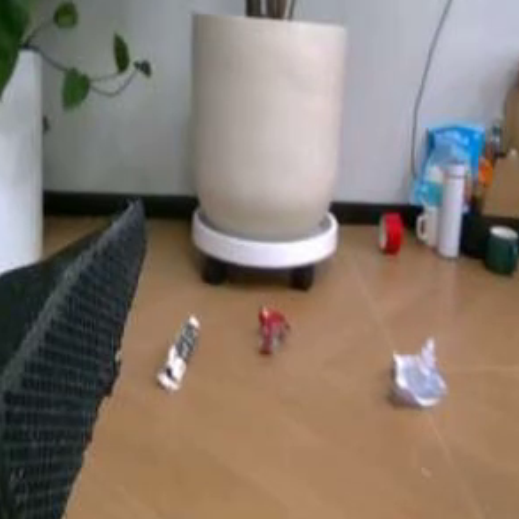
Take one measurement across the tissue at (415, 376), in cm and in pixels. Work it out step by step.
Physical span: about 9.7 cm
Edge pixels: (391, 383), (439, 370)
Apparent span = sqrt((439 - 391)^2 + (383 - 370)^2) = 50 px
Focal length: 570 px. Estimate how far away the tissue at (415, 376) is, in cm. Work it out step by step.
Distance = focal length * physical span / apparent span = 570 * 9.7 / 50 = 110.6 cm
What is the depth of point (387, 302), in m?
1.461
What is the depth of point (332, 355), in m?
1.214
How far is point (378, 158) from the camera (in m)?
1.968
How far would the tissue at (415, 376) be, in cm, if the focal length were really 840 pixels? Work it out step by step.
Distance = focal length * physical span / apparent span = 840 * 9.7 / 50 = 163.0 cm
